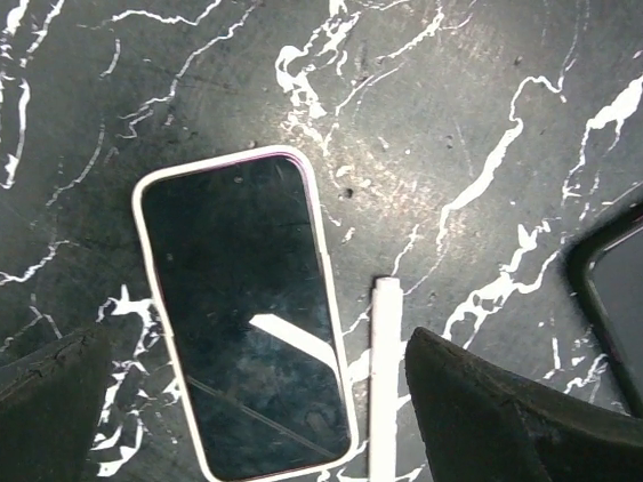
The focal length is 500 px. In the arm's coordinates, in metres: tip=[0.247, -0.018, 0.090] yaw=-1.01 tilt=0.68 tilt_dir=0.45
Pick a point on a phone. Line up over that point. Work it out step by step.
Phone: pixel (227, 208)
Spot straight below the gripper: (244, 289)
Gap right in the picture ≈ -0.006 m
Gap up in the picture ≈ 0.035 m
Picture right, in the arm's axes = (cos(yaw), sin(yaw)) = (cos(-1.01), sin(-1.01)) = (0.532, -0.847)
Picture up, in the arm's axes = (-sin(yaw), cos(yaw)) = (0.847, 0.532)
Move = gap right × picture right + gap up × picture up = -0.006 × (0.532, -0.847) + 0.035 × (0.847, 0.532) = (0.026, 0.024) m
Target = tip + move = (0.247, -0.018) + (0.026, 0.024) = (0.273, 0.006) m
Length of the move = √(0.026² + 0.024²) = 0.035 m
Lined up before the move (within 0.02 m)? 0.035 ≥ 0.02, so no
